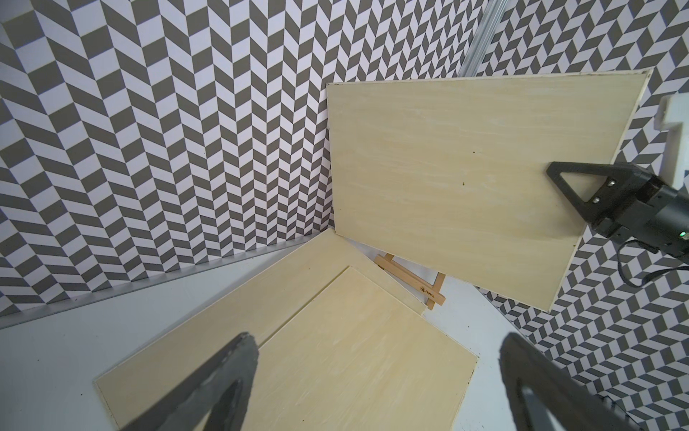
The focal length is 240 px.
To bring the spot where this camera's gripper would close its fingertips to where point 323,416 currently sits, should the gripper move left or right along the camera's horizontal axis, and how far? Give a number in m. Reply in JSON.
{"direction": "left", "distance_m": 0.048}

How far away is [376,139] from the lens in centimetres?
45.5

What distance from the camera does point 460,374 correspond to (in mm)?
430

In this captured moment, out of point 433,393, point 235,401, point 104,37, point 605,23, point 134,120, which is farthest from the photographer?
point 605,23

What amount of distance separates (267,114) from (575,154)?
467mm

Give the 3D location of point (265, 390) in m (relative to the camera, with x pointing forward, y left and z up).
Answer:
(0.359, 0.135, -0.234)

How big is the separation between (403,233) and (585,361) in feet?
1.946

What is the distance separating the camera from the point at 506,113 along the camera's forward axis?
32.6 centimetres

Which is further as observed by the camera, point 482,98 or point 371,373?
point 371,373

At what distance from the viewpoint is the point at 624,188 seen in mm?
266

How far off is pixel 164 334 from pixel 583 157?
26.86 inches

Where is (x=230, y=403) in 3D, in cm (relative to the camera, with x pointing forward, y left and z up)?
(8.3, 4.3, -5.9)

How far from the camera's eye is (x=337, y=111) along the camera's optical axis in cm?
48.3

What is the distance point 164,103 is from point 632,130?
2.635ft

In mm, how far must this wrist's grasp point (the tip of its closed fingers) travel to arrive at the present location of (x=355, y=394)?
346

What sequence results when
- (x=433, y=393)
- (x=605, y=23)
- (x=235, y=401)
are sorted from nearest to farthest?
(x=235, y=401) → (x=433, y=393) → (x=605, y=23)

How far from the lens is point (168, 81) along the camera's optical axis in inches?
13.20

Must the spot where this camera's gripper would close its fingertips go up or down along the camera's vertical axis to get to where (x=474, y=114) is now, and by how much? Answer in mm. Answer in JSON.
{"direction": "up", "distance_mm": 196}

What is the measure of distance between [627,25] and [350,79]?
515 millimetres

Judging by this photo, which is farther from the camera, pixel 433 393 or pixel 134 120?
pixel 433 393

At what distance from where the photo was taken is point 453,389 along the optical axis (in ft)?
1.344

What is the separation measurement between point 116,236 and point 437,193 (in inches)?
21.84

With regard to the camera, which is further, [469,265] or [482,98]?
[469,265]

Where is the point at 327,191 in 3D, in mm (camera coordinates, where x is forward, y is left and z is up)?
(644, 75, 77)

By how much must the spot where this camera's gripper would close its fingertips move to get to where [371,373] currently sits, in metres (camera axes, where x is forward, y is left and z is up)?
(0.308, -0.025, -0.186)

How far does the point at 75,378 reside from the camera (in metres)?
0.347

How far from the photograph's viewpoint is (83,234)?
1.244ft
